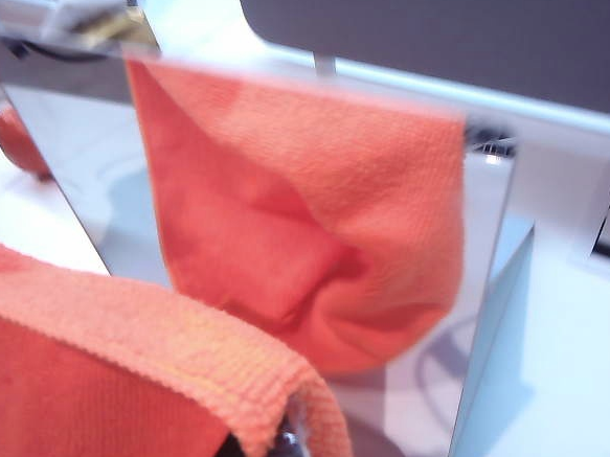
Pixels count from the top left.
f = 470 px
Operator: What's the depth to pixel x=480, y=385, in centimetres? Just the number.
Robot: 29.0
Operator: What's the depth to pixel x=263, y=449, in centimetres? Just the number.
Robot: 8.7
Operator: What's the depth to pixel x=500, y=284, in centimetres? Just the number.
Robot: 33.0
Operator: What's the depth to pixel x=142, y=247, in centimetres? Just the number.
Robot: 22.8
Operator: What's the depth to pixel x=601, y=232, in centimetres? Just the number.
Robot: 34.4
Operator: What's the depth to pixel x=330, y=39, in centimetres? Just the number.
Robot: 50.2
